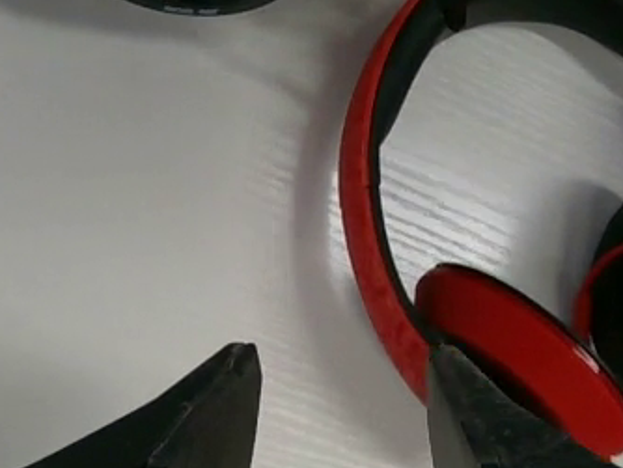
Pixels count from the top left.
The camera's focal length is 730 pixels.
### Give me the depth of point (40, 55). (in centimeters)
Approx. 25.1 cm

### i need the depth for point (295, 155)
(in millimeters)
Approx. 270 mm

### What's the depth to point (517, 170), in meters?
Approx. 0.291 m

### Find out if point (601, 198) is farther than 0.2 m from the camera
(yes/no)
Yes

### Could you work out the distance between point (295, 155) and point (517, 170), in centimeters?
Approx. 9.1 cm

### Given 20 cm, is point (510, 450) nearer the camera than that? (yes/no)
Yes

